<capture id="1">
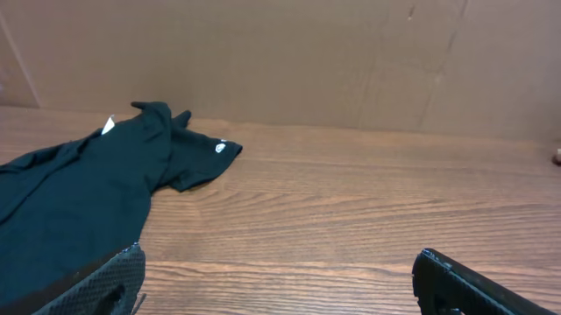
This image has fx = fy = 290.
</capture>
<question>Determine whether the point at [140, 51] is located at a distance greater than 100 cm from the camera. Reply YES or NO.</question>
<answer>NO</answer>
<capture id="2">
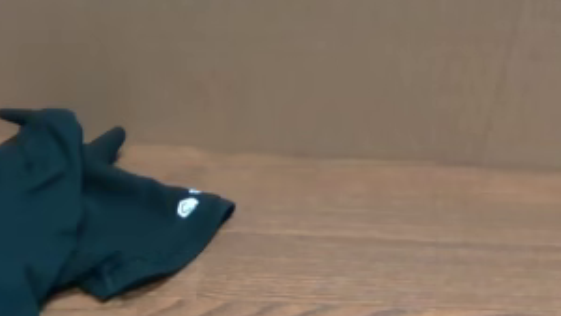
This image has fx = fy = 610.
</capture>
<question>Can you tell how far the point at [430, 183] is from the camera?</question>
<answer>57.7 cm</answer>
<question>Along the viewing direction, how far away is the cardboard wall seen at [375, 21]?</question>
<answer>56.3 cm</answer>
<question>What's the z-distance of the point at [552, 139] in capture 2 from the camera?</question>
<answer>61.8 cm</answer>
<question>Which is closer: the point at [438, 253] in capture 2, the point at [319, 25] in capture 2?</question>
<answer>the point at [438, 253] in capture 2</answer>
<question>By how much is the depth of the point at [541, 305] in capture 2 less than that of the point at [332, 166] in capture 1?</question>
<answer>7.6 cm</answer>
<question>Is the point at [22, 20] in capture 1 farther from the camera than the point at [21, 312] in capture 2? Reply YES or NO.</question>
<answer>YES</answer>
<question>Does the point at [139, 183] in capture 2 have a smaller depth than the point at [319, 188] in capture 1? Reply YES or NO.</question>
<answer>NO</answer>
